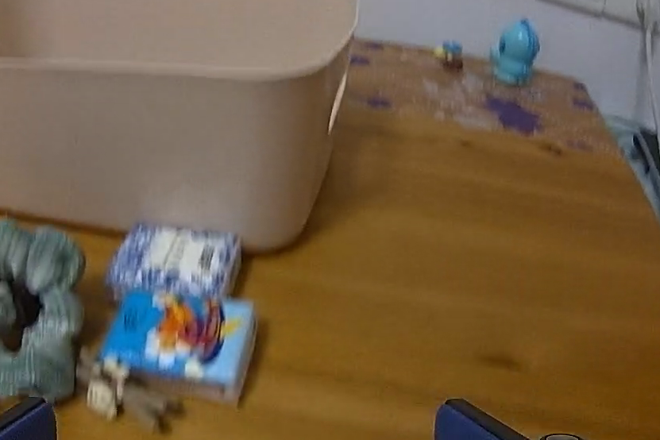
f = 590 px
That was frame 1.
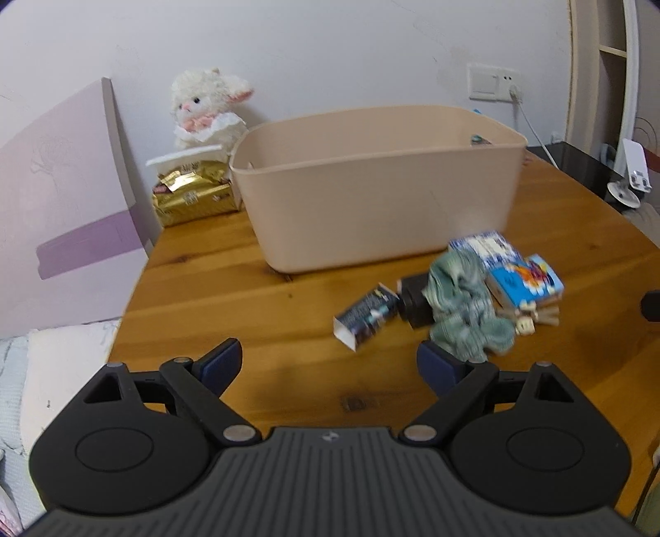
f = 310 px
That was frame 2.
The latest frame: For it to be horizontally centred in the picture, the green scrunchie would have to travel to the left.
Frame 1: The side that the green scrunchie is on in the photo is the left.
